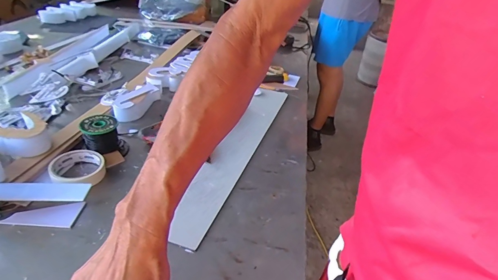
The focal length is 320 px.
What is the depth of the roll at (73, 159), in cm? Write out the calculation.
Opposite edges: (48, 165), (106, 170)
True size ~ 10.5 cm
Size in the image = sqrt((106 - 48)**2 + (170 - 165)**2) = 58 px
Depth = focal length * true size / size in the image = 320 * 10.5 / 58 = 57.9 cm
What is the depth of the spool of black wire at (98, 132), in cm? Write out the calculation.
Opposite edges: (78, 126), (117, 125)
True size ~ 7.8 cm
Size in the image = sqrt((117 - 78)**2 + (126 - 125)**2) = 39 px
Depth = focal length * true size / size in the image = 320 * 7.8 / 39 = 64.0 cm
